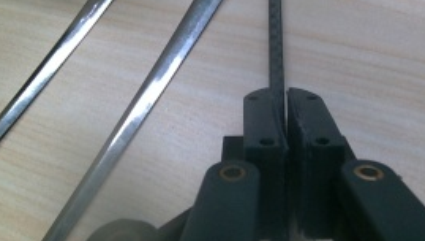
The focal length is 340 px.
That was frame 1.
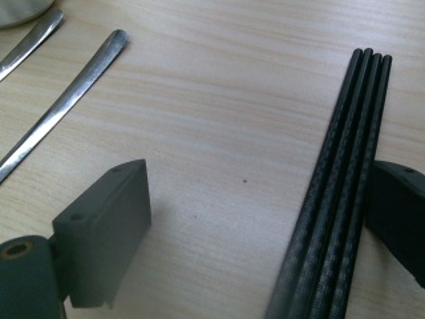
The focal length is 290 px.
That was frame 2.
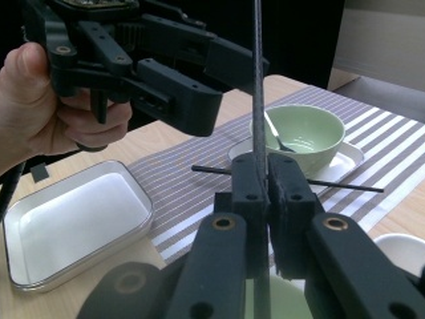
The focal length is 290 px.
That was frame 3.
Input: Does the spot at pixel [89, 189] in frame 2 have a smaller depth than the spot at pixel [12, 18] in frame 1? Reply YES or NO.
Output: YES
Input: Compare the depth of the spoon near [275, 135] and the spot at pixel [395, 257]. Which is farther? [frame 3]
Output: spoon near [275, 135]
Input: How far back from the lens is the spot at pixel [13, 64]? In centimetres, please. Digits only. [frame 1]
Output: 13.8
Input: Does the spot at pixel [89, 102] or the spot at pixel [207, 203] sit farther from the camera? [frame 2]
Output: spot at pixel [89, 102]
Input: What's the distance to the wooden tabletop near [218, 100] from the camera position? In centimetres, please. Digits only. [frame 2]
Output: 13.0
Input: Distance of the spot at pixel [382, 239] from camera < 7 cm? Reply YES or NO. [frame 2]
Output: NO
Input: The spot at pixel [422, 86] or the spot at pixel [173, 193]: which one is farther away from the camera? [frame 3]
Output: spot at pixel [422, 86]
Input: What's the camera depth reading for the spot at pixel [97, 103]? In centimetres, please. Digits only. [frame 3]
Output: 16.1
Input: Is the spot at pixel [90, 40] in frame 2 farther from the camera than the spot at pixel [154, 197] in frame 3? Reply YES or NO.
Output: NO
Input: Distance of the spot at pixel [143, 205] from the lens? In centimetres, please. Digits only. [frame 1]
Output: 11.2
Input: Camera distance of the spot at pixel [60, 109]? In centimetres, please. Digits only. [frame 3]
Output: 20.7
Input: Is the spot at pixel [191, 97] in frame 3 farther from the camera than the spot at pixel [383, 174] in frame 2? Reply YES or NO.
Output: YES
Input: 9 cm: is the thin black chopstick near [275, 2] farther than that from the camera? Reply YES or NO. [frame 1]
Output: YES
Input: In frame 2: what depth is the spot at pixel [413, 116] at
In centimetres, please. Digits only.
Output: 12.0
